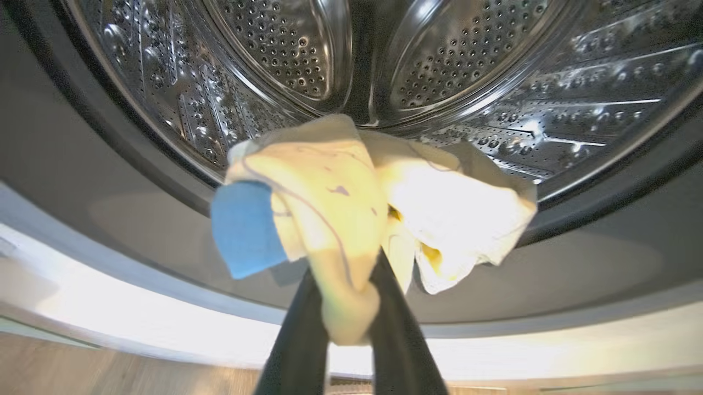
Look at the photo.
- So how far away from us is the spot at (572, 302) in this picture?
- The range from the camera to the spot at (572, 302) is 5.7 in.
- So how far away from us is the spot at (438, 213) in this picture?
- The range from the camera to the spot at (438, 213) is 4.5 in.
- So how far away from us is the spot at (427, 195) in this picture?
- The range from the camera to the spot at (427, 195) is 4.4 in.
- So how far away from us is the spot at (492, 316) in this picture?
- The range from the camera to the spot at (492, 316) is 7.0 in.
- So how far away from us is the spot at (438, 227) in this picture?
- The range from the camera to the spot at (438, 227) is 4.6 in.
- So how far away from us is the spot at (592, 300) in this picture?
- The range from the camera to the spot at (592, 300) is 5.5 in.
